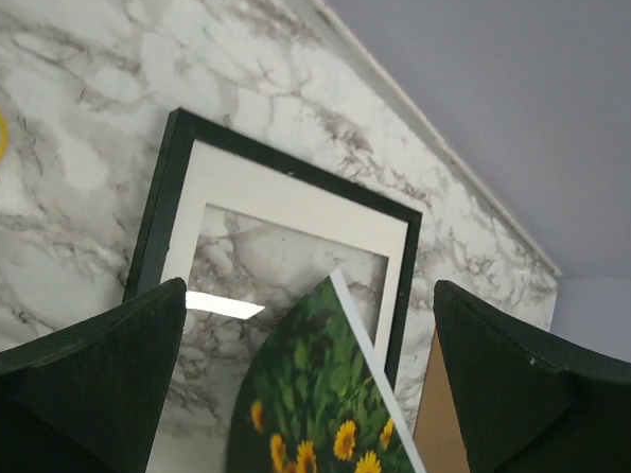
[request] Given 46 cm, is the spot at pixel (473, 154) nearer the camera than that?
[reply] No
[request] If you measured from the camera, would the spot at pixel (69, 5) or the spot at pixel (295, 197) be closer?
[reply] spot at pixel (69, 5)
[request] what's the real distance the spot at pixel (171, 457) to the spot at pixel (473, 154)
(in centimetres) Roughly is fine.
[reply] 57
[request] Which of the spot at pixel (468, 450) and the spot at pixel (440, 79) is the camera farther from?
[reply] spot at pixel (440, 79)
